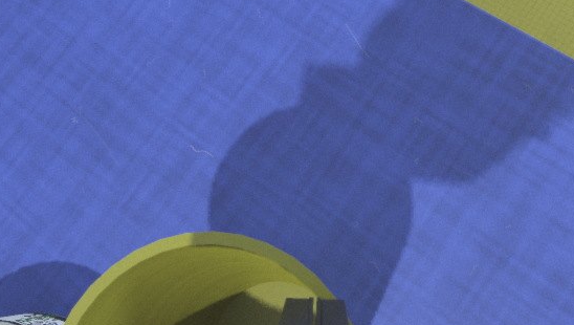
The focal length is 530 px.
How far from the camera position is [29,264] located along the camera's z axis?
22.6 centimetres

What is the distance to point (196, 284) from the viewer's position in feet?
0.544

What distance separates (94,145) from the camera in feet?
0.754

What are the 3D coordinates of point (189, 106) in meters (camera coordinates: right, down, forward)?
(-0.041, -0.024, 0.225)

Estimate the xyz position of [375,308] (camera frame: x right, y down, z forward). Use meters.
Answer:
(0.033, 0.054, 0.195)

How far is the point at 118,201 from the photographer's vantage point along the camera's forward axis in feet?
0.732

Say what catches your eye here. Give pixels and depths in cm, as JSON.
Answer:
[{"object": "cup", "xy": [185, 316], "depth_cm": 17.7}]

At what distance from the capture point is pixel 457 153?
19.9 centimetres

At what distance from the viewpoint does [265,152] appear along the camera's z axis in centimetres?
21.4

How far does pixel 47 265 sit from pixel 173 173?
63 millimetres

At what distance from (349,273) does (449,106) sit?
76mm

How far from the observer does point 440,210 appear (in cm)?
19.7

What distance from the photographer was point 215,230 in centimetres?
21.3
